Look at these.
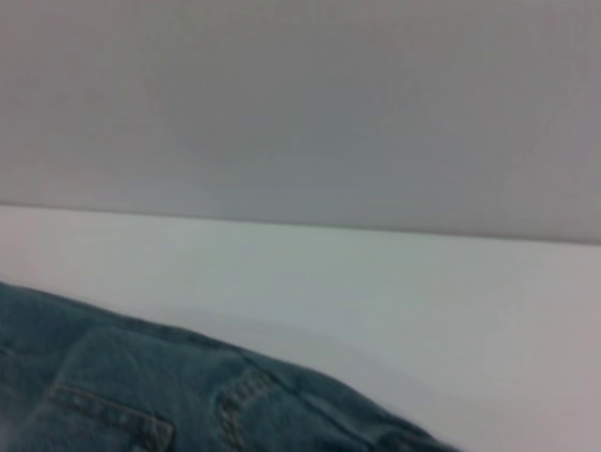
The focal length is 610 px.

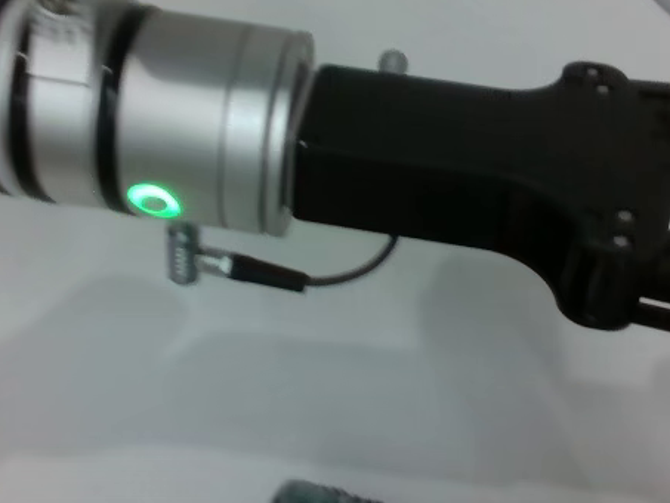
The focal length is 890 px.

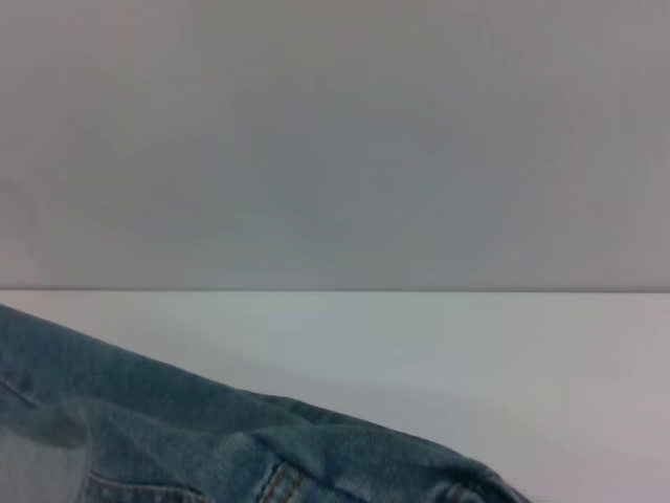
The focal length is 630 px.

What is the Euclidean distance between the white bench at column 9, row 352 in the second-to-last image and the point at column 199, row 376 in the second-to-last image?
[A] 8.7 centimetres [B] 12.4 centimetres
A
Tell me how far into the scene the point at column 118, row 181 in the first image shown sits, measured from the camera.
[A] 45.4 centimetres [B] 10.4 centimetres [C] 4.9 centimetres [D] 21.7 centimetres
A
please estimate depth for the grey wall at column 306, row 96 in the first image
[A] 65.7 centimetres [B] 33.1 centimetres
B
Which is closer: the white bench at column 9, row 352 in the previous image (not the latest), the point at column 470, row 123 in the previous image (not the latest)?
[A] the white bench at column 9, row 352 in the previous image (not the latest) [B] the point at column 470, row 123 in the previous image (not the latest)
B
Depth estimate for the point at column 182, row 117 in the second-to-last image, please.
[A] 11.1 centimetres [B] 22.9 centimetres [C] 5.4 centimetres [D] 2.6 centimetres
B
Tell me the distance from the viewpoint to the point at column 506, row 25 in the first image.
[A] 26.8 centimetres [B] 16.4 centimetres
A
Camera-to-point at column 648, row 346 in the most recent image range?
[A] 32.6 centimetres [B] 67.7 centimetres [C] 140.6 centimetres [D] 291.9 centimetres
A
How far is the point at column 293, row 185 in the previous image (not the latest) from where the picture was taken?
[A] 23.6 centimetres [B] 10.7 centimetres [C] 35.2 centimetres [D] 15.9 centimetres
A
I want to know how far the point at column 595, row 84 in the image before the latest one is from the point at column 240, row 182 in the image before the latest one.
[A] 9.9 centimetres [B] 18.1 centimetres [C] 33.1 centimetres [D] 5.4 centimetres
A
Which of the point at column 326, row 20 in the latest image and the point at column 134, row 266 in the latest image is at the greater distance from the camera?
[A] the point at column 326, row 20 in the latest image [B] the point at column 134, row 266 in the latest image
B
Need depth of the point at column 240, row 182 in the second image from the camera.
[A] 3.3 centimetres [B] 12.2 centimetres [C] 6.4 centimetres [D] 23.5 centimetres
D
